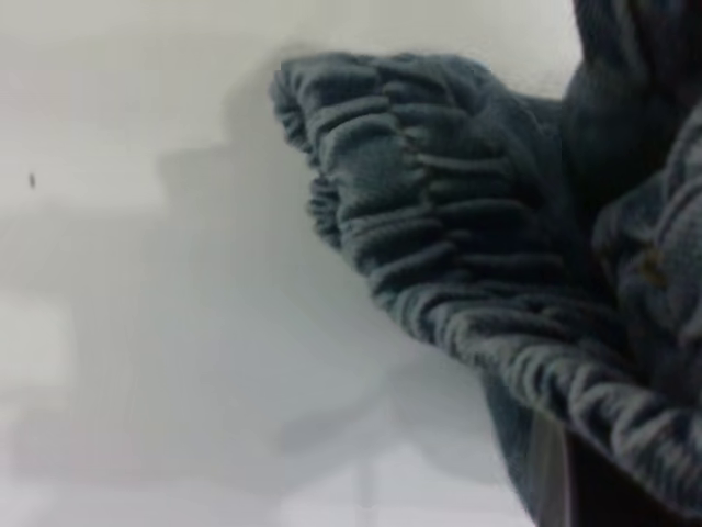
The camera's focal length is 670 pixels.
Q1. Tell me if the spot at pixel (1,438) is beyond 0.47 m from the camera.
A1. No.

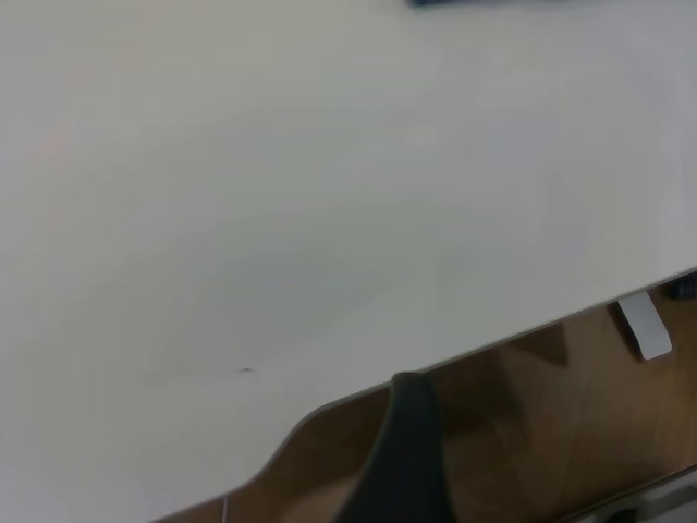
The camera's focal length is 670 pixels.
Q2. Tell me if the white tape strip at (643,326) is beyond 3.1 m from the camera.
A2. No.

